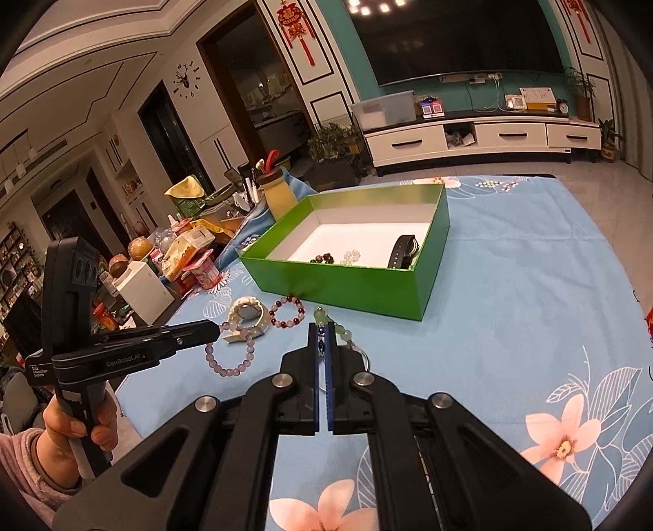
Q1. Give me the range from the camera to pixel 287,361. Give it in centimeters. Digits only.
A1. 9.5

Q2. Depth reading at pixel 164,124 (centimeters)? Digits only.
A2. 291.5

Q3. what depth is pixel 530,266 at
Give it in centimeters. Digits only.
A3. 23.9

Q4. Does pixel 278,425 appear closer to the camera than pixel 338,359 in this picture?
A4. yes

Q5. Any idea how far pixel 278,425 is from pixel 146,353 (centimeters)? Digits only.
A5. 12.2

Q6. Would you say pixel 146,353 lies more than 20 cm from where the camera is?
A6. no

